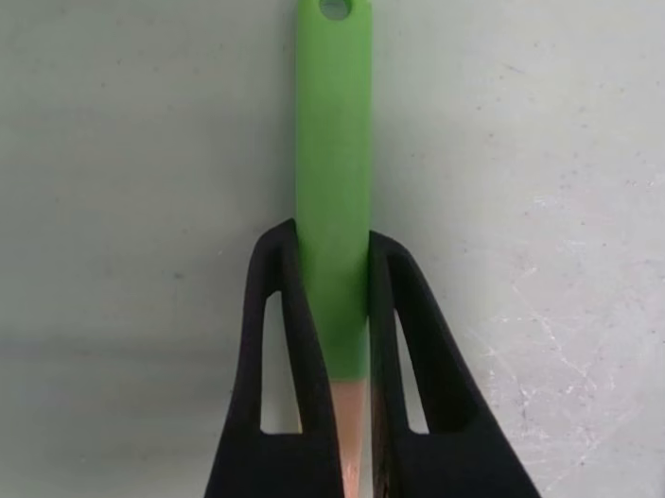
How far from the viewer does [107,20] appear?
0.384ft

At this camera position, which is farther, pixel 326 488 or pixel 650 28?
pixel 650 28

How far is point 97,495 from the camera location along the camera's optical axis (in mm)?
130

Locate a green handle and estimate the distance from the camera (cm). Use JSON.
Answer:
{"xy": [331, 111], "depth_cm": 11.2}

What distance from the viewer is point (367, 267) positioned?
4.62 inches

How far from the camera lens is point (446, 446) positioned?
0.081 meters

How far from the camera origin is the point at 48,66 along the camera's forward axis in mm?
117

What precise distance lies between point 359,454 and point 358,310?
1.20 inches

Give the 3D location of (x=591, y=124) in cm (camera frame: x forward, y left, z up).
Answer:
(13.0, -5.2, 2.5)

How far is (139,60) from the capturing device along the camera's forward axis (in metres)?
0.119

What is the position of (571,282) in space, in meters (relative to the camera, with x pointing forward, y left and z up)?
(0.134, -0.051, -0.007)

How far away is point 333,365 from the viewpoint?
0.118 meters

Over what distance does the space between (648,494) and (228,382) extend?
100mm

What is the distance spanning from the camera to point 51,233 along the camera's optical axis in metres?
0.121

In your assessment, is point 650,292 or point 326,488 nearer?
point 326,488

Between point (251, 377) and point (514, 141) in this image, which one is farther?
point (514, 141)

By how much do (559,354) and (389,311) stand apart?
0.175 feet

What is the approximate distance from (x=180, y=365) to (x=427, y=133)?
7.1 centimetres
